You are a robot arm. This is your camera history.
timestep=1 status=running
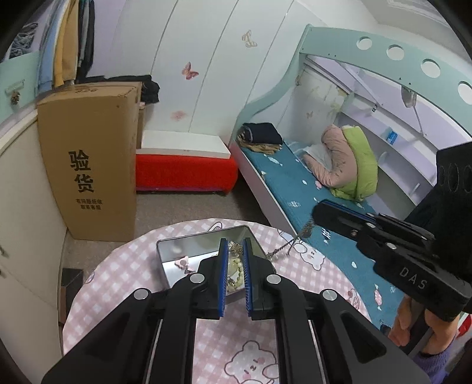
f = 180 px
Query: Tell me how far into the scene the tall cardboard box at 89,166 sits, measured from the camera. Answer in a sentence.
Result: It's about 0.57 m away.
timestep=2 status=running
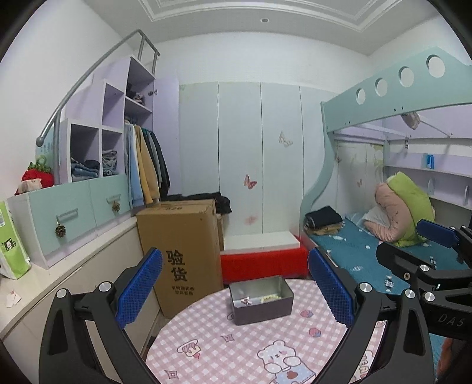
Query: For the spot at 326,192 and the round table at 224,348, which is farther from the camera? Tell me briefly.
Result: Probably the spot at 326,192.
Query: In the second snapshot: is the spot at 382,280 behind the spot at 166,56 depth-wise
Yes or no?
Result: no
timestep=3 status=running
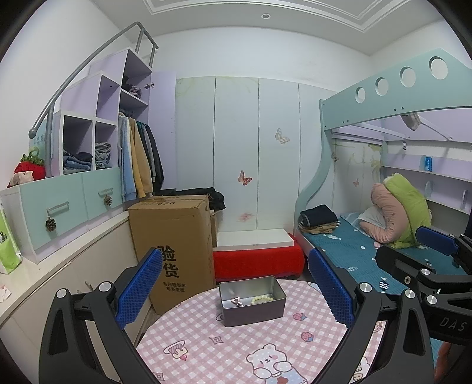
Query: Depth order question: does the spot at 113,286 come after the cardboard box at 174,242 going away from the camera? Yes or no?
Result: no
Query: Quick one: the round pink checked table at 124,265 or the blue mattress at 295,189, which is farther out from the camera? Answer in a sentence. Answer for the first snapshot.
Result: The blue mattress lies farther out.
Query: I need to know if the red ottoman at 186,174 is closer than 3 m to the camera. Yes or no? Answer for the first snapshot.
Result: yes
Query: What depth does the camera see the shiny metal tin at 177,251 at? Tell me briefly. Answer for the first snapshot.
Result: Somewhere near 0.25 m.
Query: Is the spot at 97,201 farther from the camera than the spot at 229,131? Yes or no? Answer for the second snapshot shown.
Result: no
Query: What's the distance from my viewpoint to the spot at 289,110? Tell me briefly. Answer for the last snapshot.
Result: About 1.54 m.
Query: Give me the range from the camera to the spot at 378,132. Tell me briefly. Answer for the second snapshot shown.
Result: Looks like 1.55 m.
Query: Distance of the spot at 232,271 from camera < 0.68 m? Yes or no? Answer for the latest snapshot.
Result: no
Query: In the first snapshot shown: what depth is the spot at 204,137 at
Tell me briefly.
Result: 1.40 m or so.
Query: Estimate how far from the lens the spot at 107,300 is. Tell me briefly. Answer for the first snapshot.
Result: 0.18 m or so.
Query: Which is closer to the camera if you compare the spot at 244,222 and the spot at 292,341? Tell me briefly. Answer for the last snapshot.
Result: The spot at 292,341.
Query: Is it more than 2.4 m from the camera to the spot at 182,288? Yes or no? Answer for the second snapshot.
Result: no
